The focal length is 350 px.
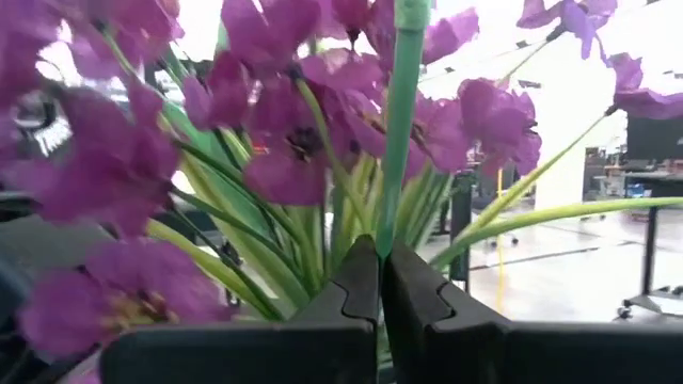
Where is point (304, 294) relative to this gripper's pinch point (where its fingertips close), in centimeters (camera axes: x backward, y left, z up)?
(-2.3, 2.6, -2.0)

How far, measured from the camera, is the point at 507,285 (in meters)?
3.093

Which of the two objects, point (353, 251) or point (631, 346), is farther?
point (353, 251)

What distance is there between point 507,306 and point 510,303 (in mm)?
59

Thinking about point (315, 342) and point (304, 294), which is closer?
point (315, 342)

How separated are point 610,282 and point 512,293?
0.955 metres

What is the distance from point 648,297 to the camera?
2.527 m

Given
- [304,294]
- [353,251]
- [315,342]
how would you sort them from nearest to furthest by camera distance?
[315,342] → [353,251] → [304,294]

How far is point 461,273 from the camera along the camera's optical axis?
2.604m

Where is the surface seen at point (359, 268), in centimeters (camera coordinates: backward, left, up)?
(-8.1, -0.3, -1.7)

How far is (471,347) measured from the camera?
4.4 centimetres

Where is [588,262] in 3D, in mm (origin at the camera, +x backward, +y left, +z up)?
(-3531, -2503, -720)

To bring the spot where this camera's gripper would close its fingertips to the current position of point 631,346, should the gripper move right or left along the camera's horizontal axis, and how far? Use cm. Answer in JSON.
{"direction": "right", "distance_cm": 1.8}

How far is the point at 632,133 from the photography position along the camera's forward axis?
2.461 metres

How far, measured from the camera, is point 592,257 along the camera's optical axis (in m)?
3.699

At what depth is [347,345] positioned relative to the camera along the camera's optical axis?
3.4 centimetres

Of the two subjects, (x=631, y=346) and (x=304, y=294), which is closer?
(x=631, y=346)

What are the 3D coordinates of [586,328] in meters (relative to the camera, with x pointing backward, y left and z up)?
(-0.035, -0.025, -0.014)

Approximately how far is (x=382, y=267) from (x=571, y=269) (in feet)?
13.302

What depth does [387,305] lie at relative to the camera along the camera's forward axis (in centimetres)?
8.7

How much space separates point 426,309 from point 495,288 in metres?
3.361

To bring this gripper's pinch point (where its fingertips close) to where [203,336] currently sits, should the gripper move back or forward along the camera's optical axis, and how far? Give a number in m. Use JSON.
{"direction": "back", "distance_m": 0.075}

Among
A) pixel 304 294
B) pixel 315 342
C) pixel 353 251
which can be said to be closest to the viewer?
pixel 315 342

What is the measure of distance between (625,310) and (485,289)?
0.983 meters

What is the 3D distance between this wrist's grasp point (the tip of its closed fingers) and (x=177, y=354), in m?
0.080

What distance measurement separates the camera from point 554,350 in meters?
0.034

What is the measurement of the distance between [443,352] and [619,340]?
0.025 metres
